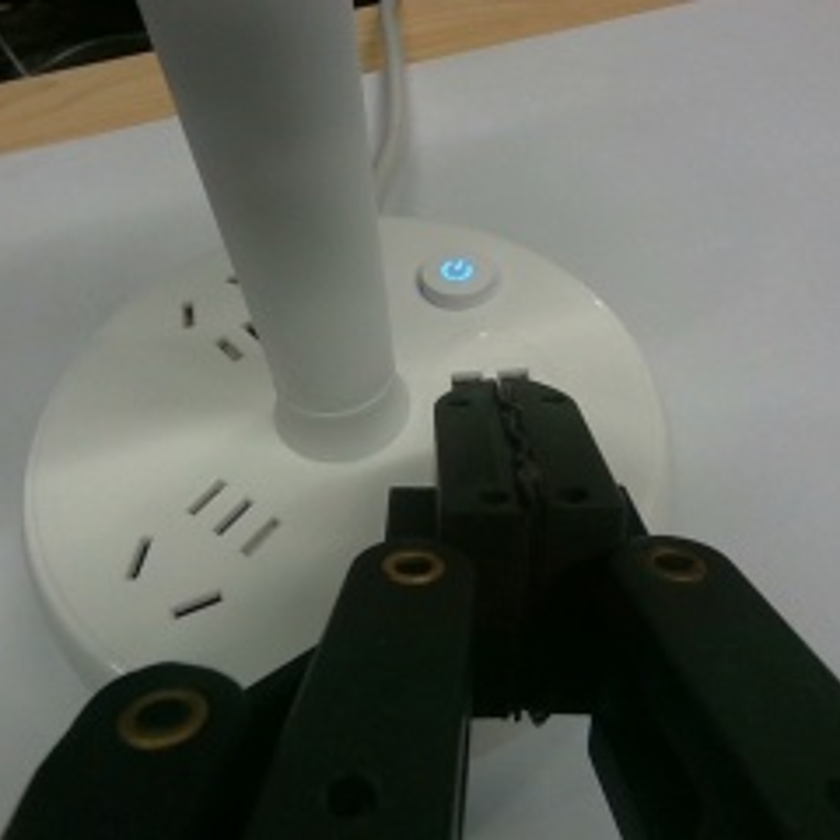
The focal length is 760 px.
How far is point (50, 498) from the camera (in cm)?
13.0
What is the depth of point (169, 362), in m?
0.148
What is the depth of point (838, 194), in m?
0.217
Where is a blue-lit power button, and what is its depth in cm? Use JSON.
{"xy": [456, 278], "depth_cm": 15.6}
